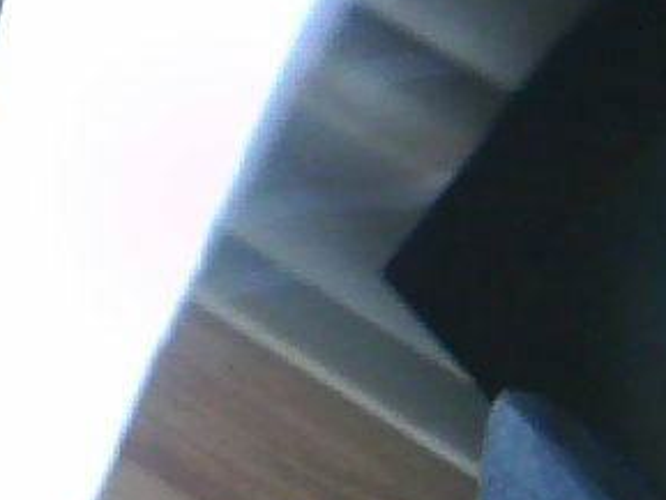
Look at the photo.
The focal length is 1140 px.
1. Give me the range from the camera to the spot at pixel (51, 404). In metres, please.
about 0.150 meters
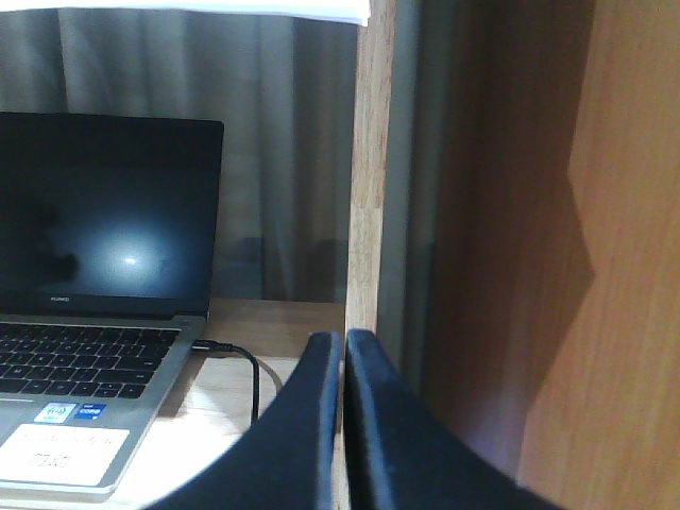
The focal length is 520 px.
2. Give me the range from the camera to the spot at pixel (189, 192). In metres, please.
about 0.567 meters
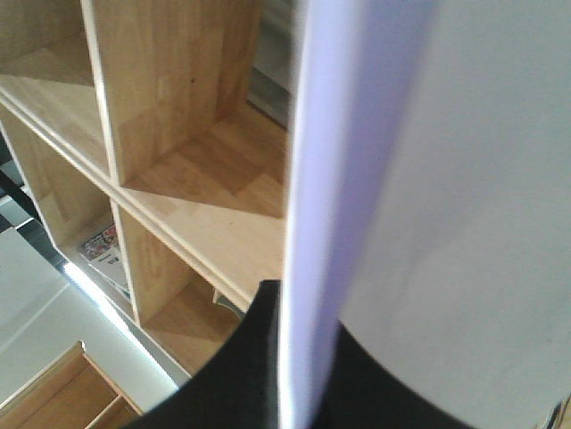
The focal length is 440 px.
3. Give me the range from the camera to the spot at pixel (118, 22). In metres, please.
about 0.476 meters
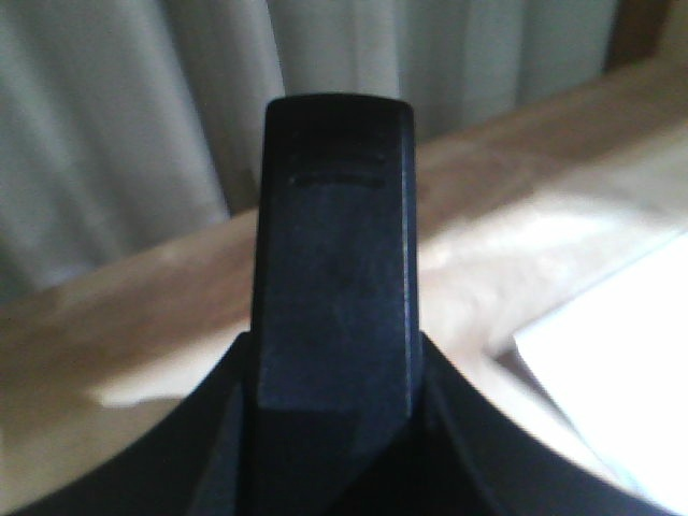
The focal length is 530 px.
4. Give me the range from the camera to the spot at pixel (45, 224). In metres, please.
about 0.443 meters
